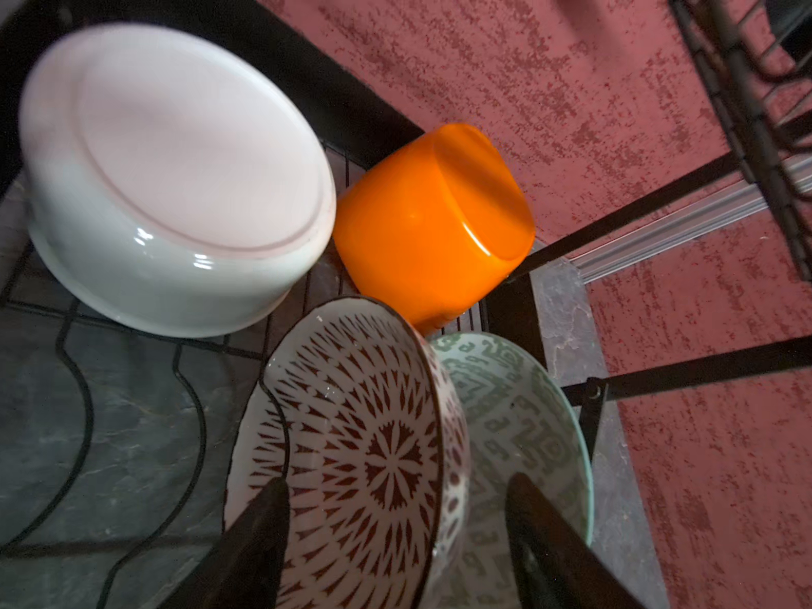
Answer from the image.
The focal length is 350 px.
<question>How far into the scene is the grey-green patterned bowl seen at (525, 435), counting from the camera (cm)?</question>
<answer>17.9cm.</answer>
<question>Sideways and up-down adjustment to point the claw at the orange bowl seen at (432, 234) (cm)?</question>
<answer>2.3cm right; 3.4cm up.</answer>
<question>Does the direction the gripper faces take it within 5cm of the grey-green patterned bowl seen at (525, 435)? Reply YES or NO.</question>
<answer>NO.</answer>
<question>Which is the closer one to the gripper tips, the red-and-white patterned bowl seen at (357, 379) or the white bowl seen at (175, 163)?</question>
<answer>The red-and-white patterned bowl.</answer>
